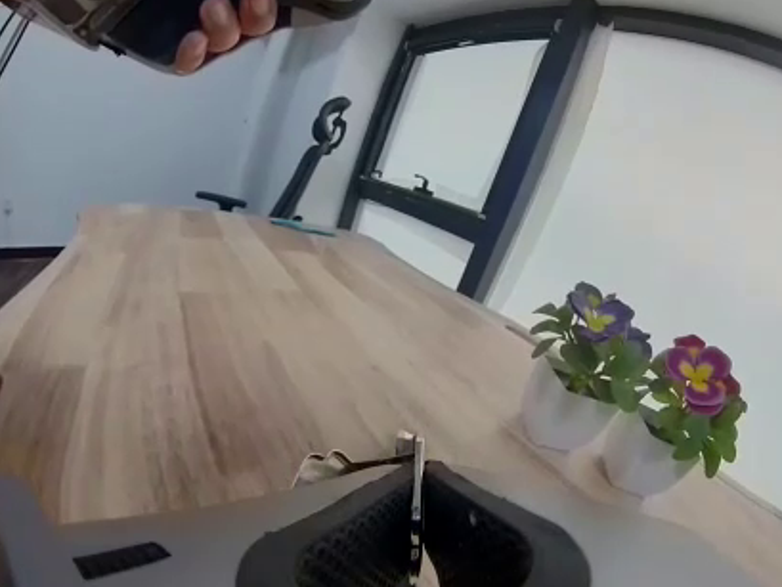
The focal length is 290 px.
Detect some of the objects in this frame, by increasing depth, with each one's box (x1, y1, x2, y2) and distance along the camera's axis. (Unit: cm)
1. potted purple pansy: [522, 283, 652, 451], 19.7 cm
2. black office chair: [195, 98, 352, 220], 90.2 cm

